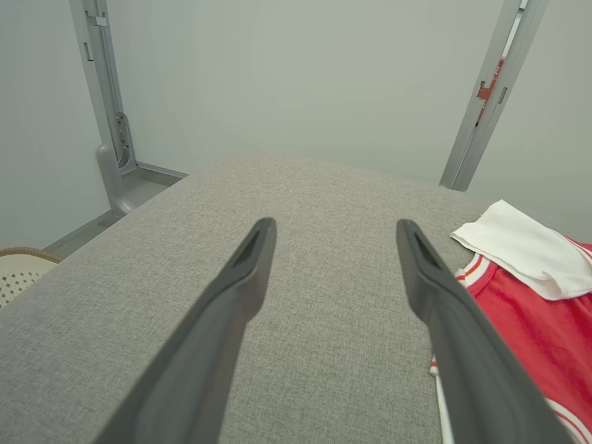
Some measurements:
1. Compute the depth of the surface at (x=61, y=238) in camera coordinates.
70.1 cm
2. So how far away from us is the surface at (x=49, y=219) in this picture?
66.1 cm
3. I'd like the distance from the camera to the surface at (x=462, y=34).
57.7 cm
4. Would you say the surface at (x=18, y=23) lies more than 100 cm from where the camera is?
no
